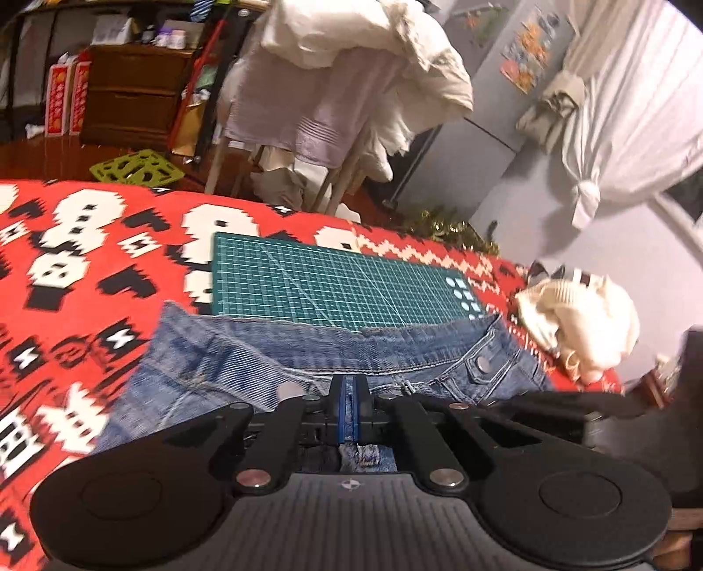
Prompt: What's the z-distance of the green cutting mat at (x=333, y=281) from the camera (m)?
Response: 0.284 metres.

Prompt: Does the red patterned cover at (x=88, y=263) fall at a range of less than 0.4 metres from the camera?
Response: Yes.

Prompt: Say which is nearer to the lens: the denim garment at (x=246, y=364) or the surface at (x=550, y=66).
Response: The denim garment at (x=246, y=364).

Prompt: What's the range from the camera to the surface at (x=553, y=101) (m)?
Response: 1.031 metres.

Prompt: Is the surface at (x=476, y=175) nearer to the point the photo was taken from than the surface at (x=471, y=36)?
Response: No.

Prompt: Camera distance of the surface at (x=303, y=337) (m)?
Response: 0.216 metres.

